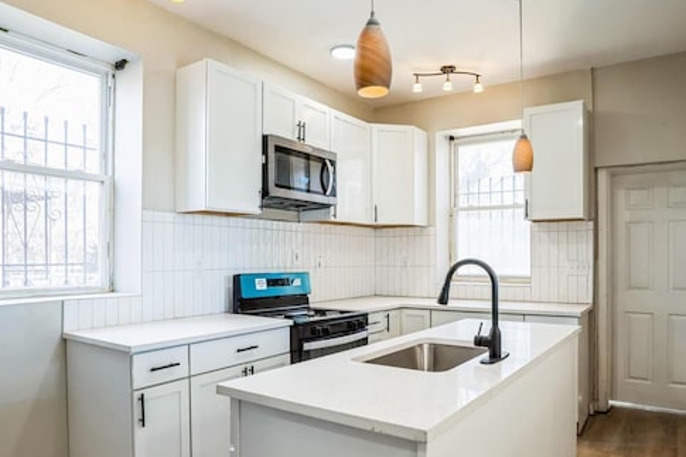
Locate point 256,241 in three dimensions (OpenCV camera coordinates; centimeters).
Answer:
(-63, 10, 367)

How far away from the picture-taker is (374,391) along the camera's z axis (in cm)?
138

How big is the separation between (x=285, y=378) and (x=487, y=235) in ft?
11.3

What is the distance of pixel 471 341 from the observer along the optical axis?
84.9 inches

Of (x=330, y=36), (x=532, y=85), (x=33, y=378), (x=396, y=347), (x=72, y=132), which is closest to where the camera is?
(x=396, y=347)

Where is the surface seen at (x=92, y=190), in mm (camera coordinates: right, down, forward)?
(-1455, -219, 2961)

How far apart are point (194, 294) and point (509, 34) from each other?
2.71m

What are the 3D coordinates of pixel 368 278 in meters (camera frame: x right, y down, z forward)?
(0.25, 0.49, 4.93)

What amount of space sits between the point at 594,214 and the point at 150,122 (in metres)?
3.36

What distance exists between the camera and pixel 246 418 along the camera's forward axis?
4.73ft

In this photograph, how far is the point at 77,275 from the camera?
2.84 m

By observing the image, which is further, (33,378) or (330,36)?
(330,36)

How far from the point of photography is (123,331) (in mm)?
2554

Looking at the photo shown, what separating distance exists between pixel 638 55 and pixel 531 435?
3207mm

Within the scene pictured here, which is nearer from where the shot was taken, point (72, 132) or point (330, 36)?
point (72, 132)

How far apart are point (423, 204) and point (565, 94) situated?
149 centimetres

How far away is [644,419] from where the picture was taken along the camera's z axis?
3.73 m

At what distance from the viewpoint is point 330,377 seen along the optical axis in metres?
1.55

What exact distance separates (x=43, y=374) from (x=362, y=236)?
9.82 ft

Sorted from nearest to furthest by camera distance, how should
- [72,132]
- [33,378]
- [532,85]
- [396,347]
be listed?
[396,347], [33,378], [72,132], [532,85]

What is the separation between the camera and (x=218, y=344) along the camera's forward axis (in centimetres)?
259

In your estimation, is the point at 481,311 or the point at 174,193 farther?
the point at 481,311

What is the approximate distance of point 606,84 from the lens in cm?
400
